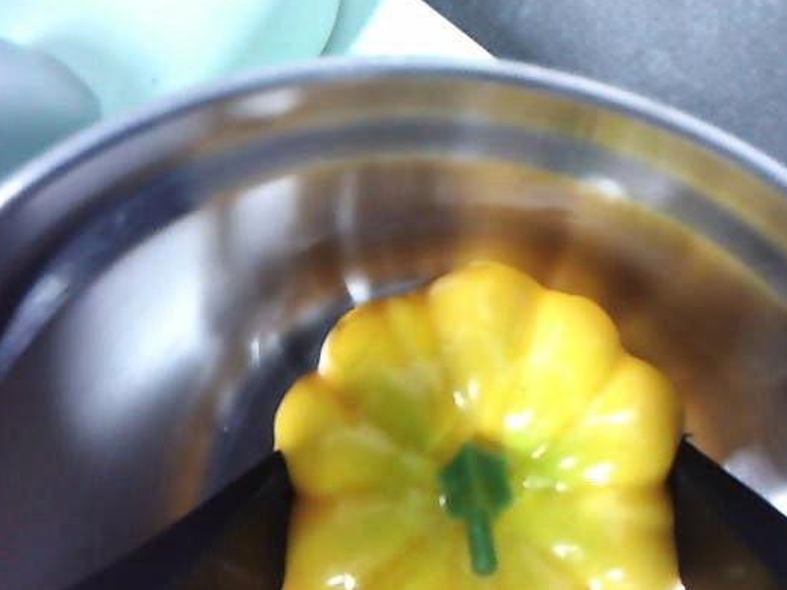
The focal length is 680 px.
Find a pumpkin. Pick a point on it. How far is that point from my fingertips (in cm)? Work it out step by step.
Where the fingertips would meet: at (482, 467), depth ~ 12.3 cm
Pumpkin: at (480, 471), depth ~ 10.4 cm
Forward = object depth - fingertip depth = 10.4 - 12.3 = -1.9 cm
Right of the fingertips ~ 0.0 cm
Down from the fingertips ~ -0.4 cm
Straight-line distance = sqrt(forward**2 + right**2 + down**2) = sqrt((-1.9)**2 + 0.0**2 + (-0.4)**2) = 1.9 cm
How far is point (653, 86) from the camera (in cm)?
21.2
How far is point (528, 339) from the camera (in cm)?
11.1
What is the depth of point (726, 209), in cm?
10.5
